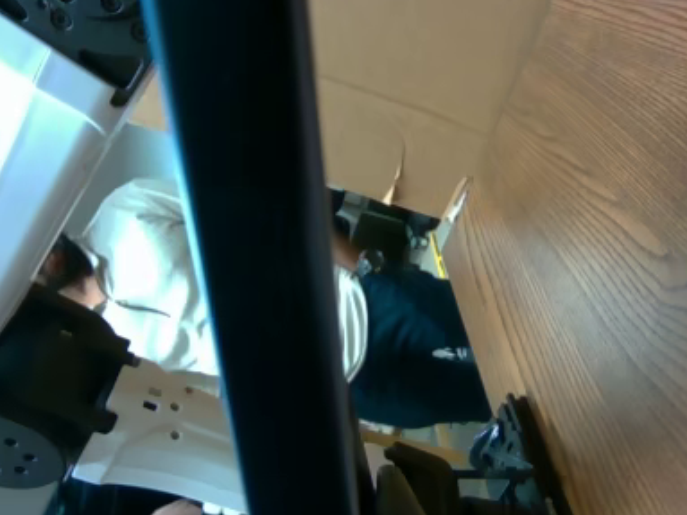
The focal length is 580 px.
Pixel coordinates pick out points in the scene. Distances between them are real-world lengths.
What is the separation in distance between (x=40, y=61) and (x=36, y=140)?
0.102 feet

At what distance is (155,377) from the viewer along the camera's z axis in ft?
1.190

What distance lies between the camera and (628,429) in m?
0.404

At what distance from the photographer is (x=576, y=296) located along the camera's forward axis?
51.2cm

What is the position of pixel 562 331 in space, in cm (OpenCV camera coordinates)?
(20.0, 6.7, 52.1)

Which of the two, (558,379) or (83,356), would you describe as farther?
(558,379)

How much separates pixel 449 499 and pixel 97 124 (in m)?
0.327

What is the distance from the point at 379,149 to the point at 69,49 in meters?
0.680

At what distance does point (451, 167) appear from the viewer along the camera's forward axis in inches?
34.42

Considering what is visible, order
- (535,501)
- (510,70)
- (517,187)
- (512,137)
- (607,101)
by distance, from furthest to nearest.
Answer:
(510,70)
(512,137)
(517,187)
(607,101)
(535,501)

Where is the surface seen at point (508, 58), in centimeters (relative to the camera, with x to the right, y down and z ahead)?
(22.8, -27.4, 80.1)

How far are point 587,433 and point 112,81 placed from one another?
416 millimetres

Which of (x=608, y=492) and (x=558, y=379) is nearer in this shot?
(x=608, y=492)

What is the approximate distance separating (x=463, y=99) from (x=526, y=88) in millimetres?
111

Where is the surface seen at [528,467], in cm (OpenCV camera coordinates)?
(15.5, 17.6, 47.4)

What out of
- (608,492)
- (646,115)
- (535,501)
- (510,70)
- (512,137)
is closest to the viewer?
(608,492)

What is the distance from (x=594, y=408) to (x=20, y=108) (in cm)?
42.7

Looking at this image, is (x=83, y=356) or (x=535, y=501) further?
(x=535, y=501)

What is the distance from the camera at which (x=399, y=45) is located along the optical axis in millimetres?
796

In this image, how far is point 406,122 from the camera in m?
0.845

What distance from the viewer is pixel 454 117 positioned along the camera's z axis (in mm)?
843

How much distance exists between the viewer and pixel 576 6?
2.144 ft

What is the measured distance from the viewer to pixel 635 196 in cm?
46.4
